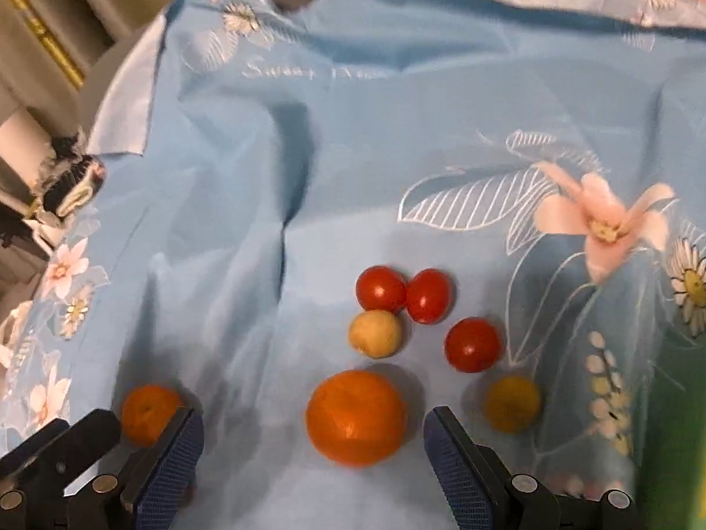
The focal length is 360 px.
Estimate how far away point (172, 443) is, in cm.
9.2
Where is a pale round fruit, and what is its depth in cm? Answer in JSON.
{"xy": [375, 333], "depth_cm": 17.8}
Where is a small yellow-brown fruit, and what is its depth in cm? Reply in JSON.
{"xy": [512, 403], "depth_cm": 13.5}
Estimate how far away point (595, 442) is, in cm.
10.1
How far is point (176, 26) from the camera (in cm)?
34.9
